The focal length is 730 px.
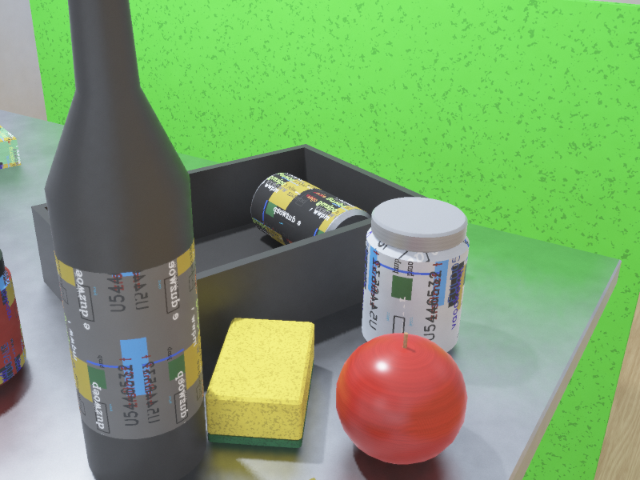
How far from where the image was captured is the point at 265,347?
513mm

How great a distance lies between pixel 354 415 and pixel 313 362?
120 mm

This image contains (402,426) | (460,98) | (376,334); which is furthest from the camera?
(460,98)

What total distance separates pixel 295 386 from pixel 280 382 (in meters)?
0.011

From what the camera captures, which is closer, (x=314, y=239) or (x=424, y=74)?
(x=314, y=239)

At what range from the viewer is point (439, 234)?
519 mm

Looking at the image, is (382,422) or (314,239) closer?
(382,422)

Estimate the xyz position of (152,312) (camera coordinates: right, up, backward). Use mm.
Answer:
(-90, -39, -392)

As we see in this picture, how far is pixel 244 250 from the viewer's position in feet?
2.379

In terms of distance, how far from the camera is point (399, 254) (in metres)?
0.527

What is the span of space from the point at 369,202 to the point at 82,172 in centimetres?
40.4

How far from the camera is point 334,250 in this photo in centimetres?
60.1

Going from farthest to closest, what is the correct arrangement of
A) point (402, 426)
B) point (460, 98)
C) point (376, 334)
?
1. point (460, 98)
2. point (376, 334)
3. point (402, 426)

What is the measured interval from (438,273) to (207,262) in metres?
0.260

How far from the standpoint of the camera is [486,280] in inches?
27.00

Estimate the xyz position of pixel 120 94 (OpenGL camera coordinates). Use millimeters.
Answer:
(-99, 72, -360)

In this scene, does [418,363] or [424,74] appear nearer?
[418,363]

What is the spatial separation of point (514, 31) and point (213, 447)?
64.0 cm

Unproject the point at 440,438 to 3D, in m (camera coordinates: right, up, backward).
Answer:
(0.072, -0.118, -0.434)

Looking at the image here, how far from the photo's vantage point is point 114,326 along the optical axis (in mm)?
390

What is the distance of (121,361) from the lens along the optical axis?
0.400 metres

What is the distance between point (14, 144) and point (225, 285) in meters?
0.521

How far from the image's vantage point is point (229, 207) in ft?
2.489
